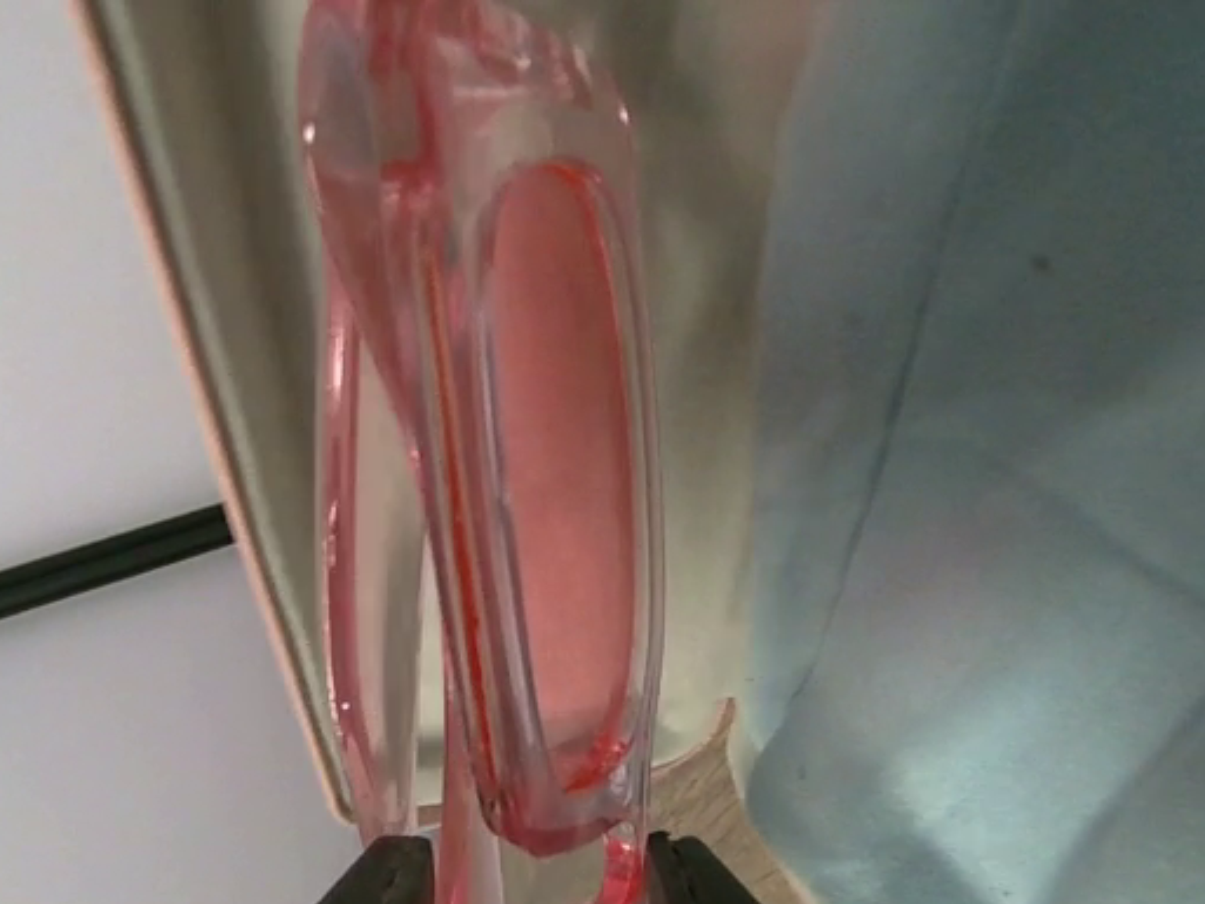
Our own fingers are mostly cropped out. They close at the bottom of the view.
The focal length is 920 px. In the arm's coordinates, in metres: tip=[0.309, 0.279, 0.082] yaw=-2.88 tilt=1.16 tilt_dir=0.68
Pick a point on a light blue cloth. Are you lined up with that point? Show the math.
Light blue cloth: at (1011, 705)
Where the gripper would land if lowered straight down: (981, 690)
Gap right in the image ≈ 0.003 m
Gap up in the image ≈ 0.000 m
Image right, in the arm's axes = (cos(yaw), sin(yaw)) = (cos(-2.88), sin(-2.88)) = (-0.966, -0.259)
Image up, in the arm's axes = (-sin(yaw), cos(yaw)) = (0.259, -0.966)
Move = gap right × image right + gap up × image up = 0.003 × (-0.966, -0.259) + 0.000 × (0.259, -0.966) = (-0.003, -0.001) m
Target = tip + move = (0.309, 0.279) + (-0.003, -0.001) = (0.306, 0.278) m
Distance to move = √((-0.003)² + (-0.001)²) = 0.003 m
Lined up (within 0.02 m)? 0.003 < 0.02, so yes
